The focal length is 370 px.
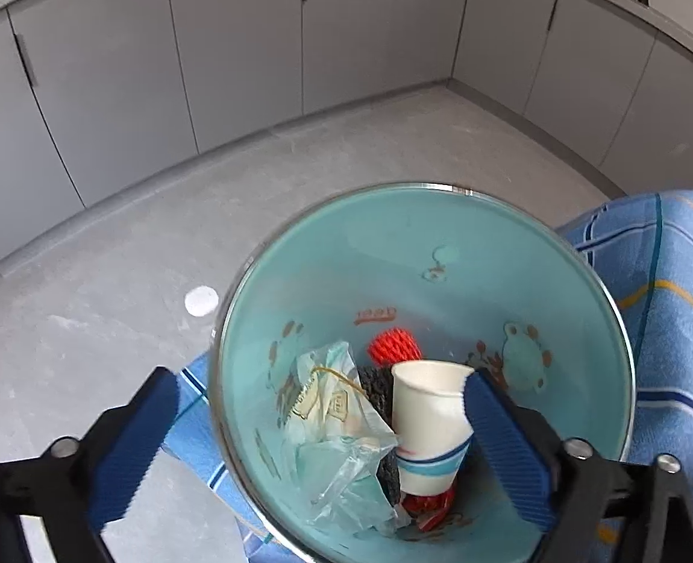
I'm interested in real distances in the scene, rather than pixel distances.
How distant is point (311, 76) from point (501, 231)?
1.103 metres

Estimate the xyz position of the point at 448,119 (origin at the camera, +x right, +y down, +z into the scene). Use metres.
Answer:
(0.446, -0.687, 1.443)

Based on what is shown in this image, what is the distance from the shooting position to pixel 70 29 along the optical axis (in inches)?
20.34

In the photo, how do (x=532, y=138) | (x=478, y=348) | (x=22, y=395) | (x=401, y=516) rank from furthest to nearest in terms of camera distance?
(x=532, y=138) > (x=22, y=395) > (x=478, y=348) > (x=401, y=516)

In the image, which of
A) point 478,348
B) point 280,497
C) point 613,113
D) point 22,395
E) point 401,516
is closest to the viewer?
point 280,497

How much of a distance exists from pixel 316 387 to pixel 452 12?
1.640m

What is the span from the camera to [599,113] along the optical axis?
3.522ft

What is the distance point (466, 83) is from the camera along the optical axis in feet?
4.929

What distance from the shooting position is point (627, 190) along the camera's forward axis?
3.726ft

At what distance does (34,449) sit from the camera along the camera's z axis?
57.2 centimetres

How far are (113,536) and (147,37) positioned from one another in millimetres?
1138

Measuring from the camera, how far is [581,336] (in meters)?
0.199

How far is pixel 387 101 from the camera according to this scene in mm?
1428

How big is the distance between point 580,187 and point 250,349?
1538mm

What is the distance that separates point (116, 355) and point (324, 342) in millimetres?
699

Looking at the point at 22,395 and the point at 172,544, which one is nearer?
the point at 172,544

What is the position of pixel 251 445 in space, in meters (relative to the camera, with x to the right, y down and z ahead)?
(-0.041, 0.073, 0.149)

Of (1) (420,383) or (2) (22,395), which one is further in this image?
(2) (22,395)

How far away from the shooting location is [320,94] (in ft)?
3.886

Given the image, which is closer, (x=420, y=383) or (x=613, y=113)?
(x=420, y=383)

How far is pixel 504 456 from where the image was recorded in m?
0.084

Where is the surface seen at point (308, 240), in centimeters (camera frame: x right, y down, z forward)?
(-2.1, -2.3, 20.7)

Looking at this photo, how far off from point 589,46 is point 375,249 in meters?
1.396
